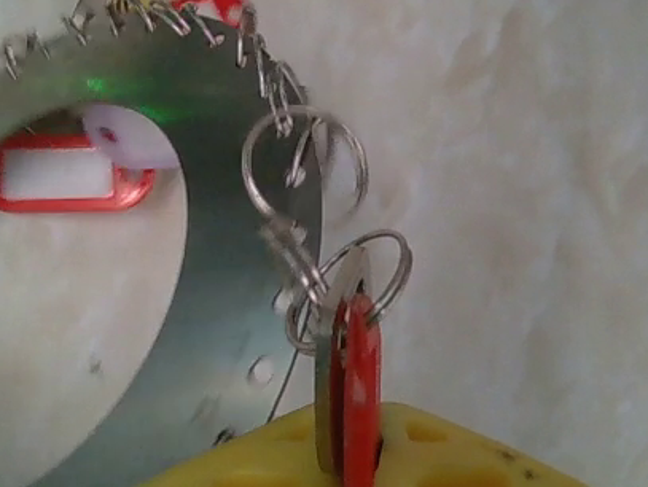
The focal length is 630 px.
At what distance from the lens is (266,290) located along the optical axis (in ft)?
0.630

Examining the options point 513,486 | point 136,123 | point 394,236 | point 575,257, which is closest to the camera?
point 513,486

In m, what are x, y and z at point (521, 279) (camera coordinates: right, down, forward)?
(0.078, 0.014, 0.243)

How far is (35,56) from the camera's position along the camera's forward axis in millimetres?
168

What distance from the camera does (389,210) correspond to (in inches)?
8.85

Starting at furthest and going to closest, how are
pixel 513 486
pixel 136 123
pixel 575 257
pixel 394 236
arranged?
pixel 575 257
pixel 394 236
pixel 136 123
pixel 513 486

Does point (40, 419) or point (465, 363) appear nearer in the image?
point (40, 419)

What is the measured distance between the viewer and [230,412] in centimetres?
18.5

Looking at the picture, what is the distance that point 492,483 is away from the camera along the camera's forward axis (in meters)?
0.070

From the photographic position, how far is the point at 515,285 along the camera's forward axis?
0.242m

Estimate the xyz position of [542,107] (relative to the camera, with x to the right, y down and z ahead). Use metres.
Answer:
(0.091, -0.057, 0.252)

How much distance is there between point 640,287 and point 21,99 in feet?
0.805

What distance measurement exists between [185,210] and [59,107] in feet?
0.159

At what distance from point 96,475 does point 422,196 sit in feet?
0.452

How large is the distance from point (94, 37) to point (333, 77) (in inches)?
3.33

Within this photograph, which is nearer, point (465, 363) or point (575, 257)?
point (465, 363)

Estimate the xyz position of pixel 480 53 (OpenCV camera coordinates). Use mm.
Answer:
(63, -76, 243)

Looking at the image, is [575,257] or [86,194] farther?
[575,257]

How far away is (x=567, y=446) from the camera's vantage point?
0.806ft

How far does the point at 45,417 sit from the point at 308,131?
11.2 centimetres

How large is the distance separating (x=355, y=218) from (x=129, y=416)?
9.5cm

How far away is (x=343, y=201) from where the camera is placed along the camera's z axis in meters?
0.219

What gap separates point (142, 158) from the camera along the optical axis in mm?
181
